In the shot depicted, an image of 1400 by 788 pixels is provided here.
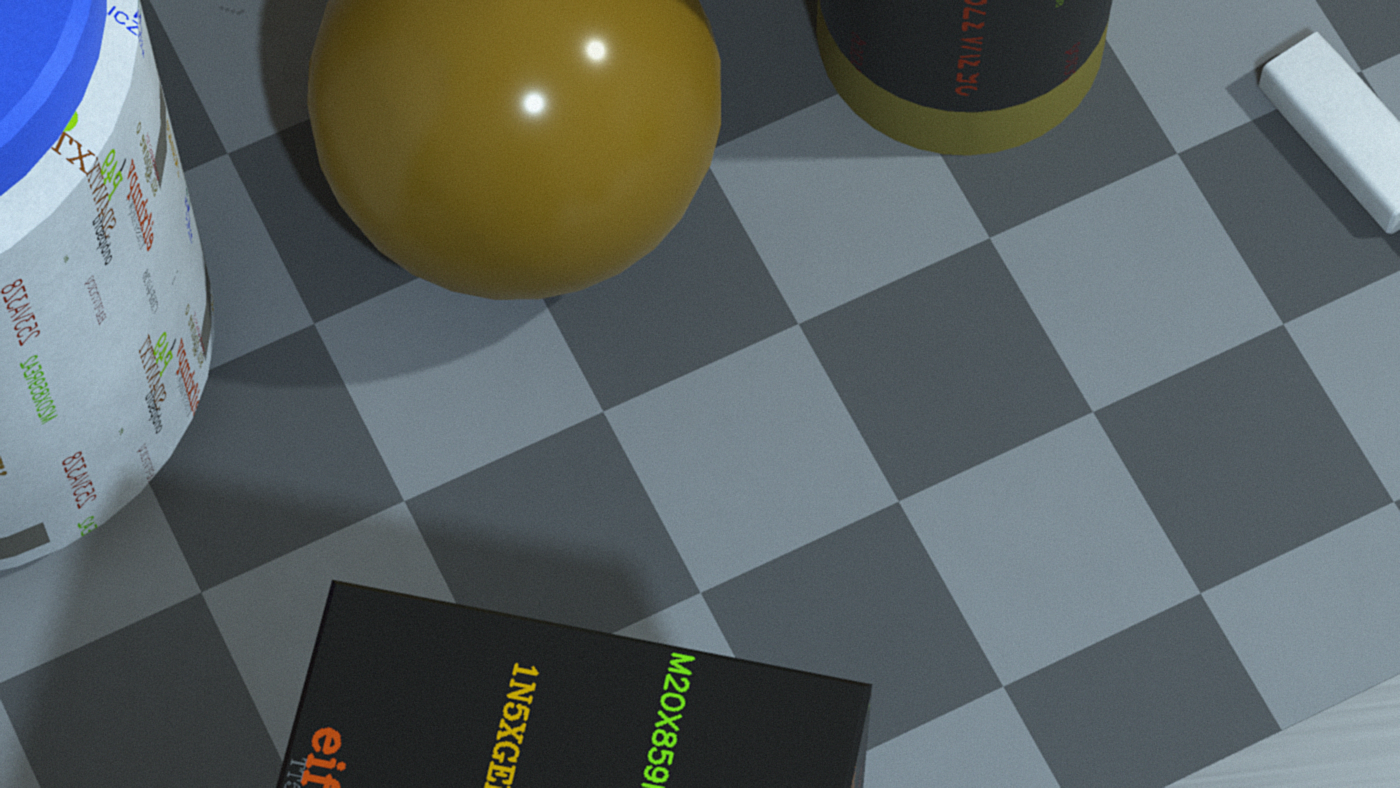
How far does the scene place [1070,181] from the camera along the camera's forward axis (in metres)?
0.690

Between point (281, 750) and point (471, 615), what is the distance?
0.509 ft

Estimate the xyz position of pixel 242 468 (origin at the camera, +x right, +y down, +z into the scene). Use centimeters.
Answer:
(-7.5, 1.2, 66.8)

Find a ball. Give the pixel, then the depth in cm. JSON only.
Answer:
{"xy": [515, 133], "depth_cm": 62.7}

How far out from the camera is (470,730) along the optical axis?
0.493 m

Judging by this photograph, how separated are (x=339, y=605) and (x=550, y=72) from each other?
0.148m

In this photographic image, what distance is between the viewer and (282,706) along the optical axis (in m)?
0.650

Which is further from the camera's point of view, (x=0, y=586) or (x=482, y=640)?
(x=0, y=586)

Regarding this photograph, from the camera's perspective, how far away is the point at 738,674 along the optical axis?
49.6cm

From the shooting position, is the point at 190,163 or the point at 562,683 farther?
the point at 190,163

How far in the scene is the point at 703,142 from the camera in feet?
2.127

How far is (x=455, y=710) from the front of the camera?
1.621 ft

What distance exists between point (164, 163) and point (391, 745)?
150 millimetres

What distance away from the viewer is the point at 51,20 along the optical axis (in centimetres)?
56.3

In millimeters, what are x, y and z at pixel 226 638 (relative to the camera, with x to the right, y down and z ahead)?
(-76, 39, 655)

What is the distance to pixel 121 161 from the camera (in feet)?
1.924

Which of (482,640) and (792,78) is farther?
(792,78)

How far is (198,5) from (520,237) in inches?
3.95
